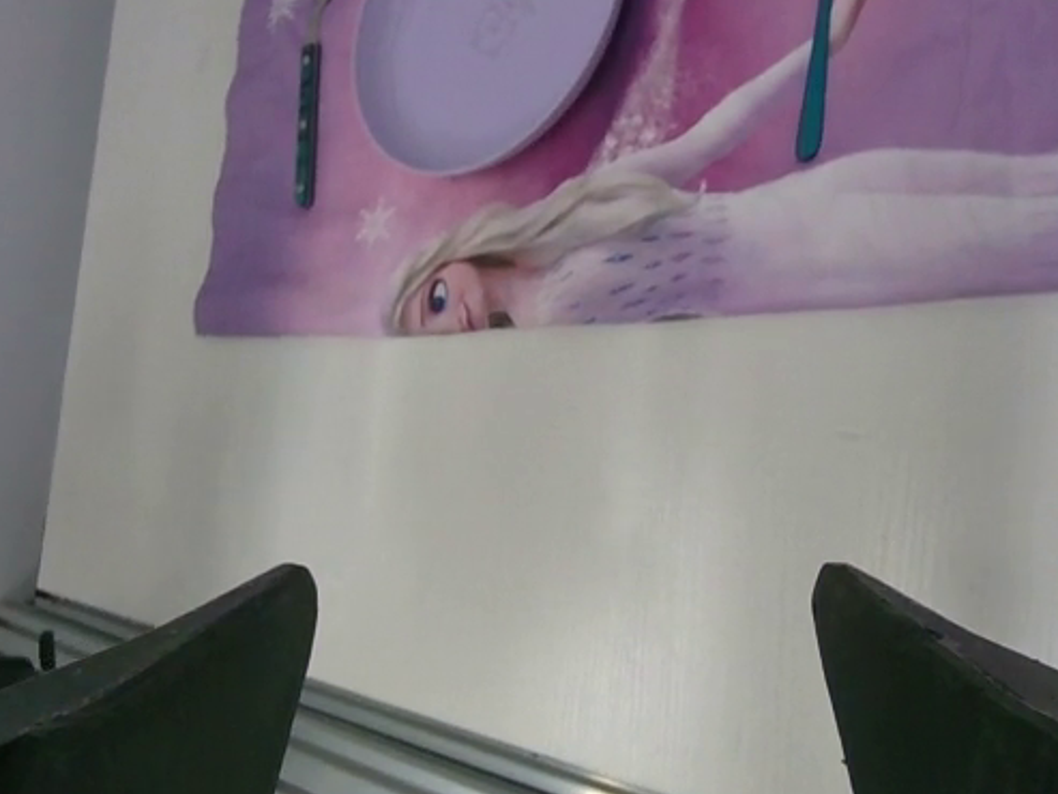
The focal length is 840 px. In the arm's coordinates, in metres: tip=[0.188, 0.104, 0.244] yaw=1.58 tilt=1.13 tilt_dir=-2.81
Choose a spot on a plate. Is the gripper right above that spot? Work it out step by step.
Plate: pixel (486, 33)
Spot straight below the gripper: (889, 583)
Offset right in the image ~ -0.207 m
Offset up in the image ~ 0.319 m
Image right, in the arm's axes = (cos(yaw), sin(yaw)) = (cos(1.58), sin(1.58)) = (-0.009, 1.000)
Image up, in the arm's axes = (-sin(yaw), cos(yaw)) = (-1.000, -0.009)
Move = offset right * image right + offset up * image up = -0.207 * (-0.009, 1.000) + 0.319 * (-1.000, -0.009) = (-0.317, -0.210) m
Goal = tip + move = (0.188, 0.104) + (-0.317, -0.210) = (-0.129, -0.106) m
Distance to move = sqrt((-0.317)**2 + (-0.210)**2) = 0.380 m
Lined up (within 0.02 m)? 0.380 >= 0.02, so no
